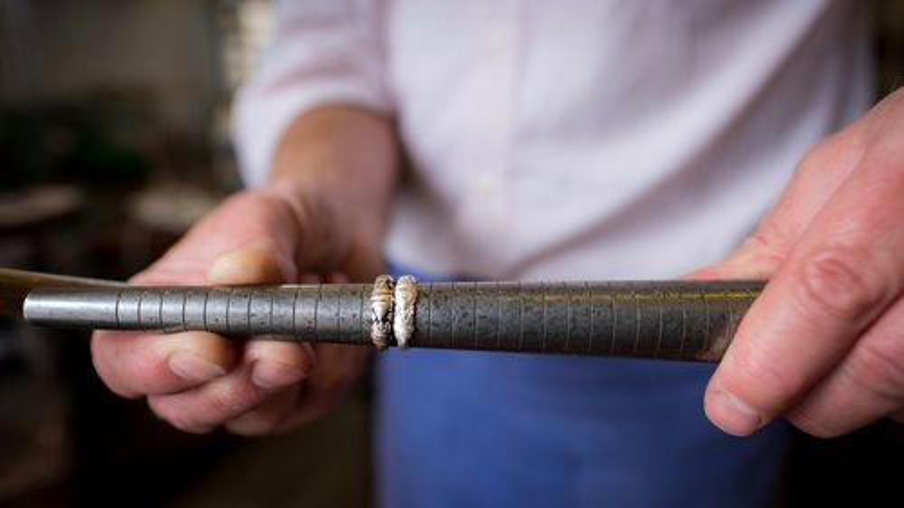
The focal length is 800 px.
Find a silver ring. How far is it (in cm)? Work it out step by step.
Pixel: (382, 311)
Opposite edges: (380, 349), (384, 275)
Span in pixels = √((384 - 380)² + (349 - 275)²) = 74 px
Real span ≈ 2.3 cm
Depth = focal length × real span / span in pixels = 800 × 2.3 / 74 = 24.9 cm
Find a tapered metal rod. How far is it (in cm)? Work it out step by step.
Pixel: (436, 313)
Opposite edges: (24, 308), (740, 319)
Span in pixels = √((740 - 24)² + (319 - 308)²) = 716 px
Real span ≈ 22.2 cm
Depth = focal length × real span / span in pixels = 800 × 22.2 / 716 = 24.8 cm
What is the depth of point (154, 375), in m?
0.269
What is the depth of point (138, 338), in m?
0.275
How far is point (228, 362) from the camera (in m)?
0.267
